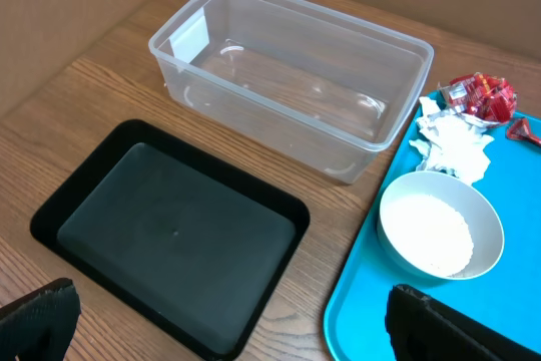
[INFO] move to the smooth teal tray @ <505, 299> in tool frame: Right 0.285m; down 0.188m; forward 0.179m.
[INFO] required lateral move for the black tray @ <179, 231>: Left.
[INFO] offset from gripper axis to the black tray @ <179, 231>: Left 0.065m; down 0.153m.
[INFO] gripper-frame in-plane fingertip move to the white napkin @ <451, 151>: Right 0.264m; down 0.068m.
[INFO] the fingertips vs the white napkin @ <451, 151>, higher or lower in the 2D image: Lower.
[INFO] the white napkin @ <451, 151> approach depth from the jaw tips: 0.297m.
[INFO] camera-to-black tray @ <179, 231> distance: 0.390m.
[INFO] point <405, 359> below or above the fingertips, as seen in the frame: Below.
